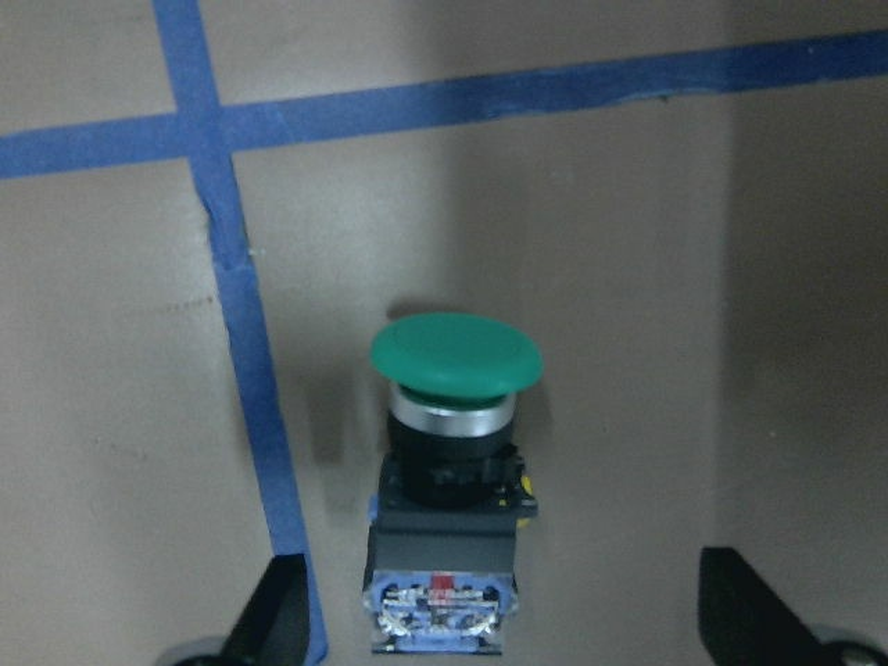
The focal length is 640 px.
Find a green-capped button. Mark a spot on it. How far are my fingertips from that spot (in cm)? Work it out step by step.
Where the fingertips would meet: pixel (497, 566), depth ≈ 16.0 cm
Green-capped button: pixel (448, 354), depth ≈ 13.9 cm
Ahead = object depth - fingertip depth = 13.9 - 16.0 = -2.1 cm
Right of the fingertips ≈ -1.2 cm
Down from the fingertips ≈ -5.3 cm
Straight-line distance = √(ahead² + right² + down²) = √((-2.1)² + (-1.2)² + (-5.3)²) = 5.8 cm
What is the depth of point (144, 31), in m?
0.14
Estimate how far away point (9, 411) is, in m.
0.17
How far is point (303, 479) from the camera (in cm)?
17.4
